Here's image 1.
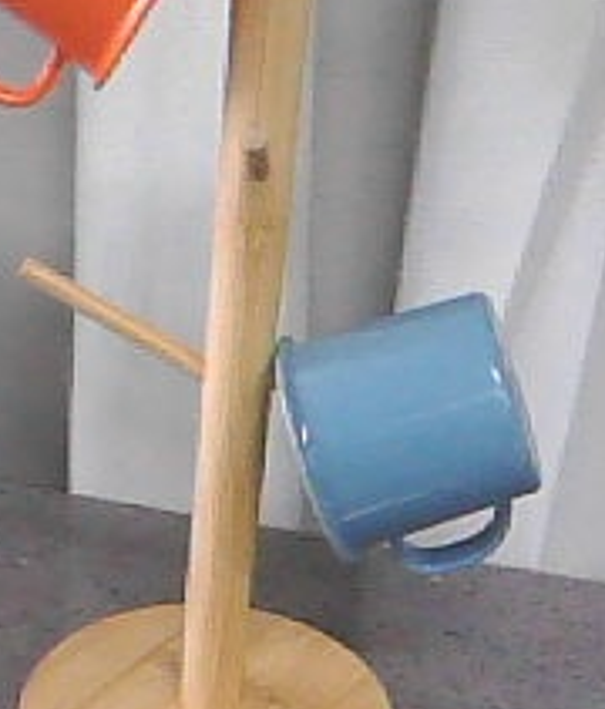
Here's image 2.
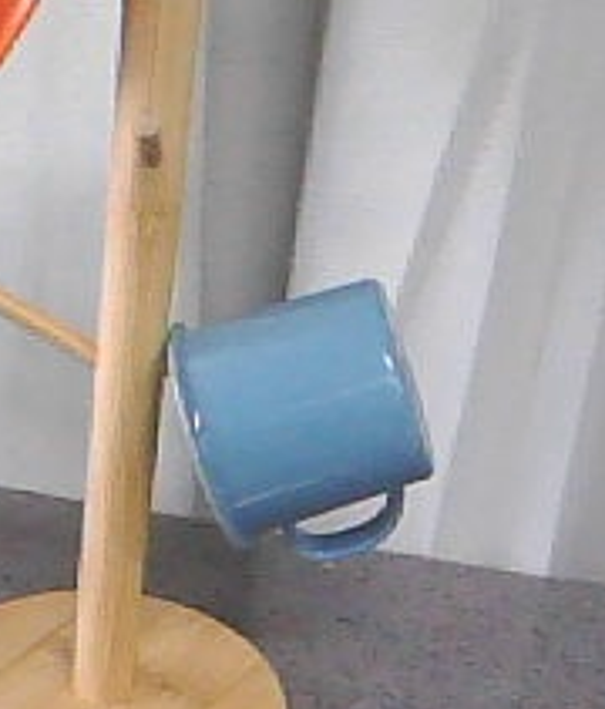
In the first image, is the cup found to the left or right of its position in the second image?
right
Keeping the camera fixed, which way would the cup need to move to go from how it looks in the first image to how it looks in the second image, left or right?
left
